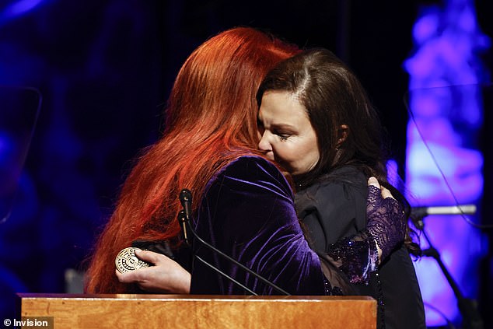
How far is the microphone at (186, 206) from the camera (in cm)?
630.2
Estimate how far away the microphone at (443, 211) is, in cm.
839.8
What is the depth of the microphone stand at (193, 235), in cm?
631.4
